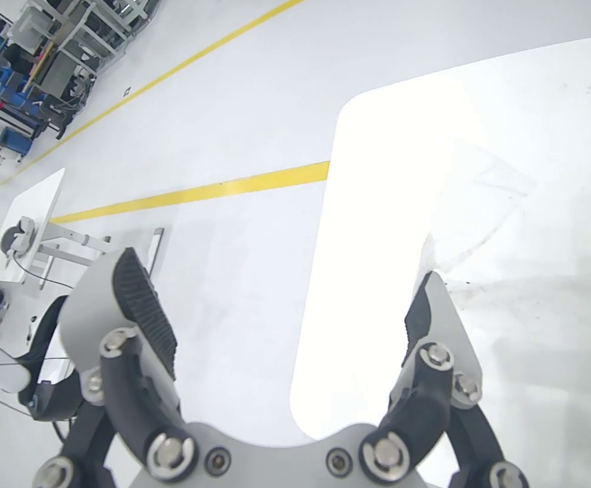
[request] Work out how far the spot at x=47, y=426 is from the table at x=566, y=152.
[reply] about 271.8 centimeters
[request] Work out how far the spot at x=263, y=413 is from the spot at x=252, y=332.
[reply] about 31.7 centimeters
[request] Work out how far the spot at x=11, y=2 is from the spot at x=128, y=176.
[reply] about 391.5 centimeters
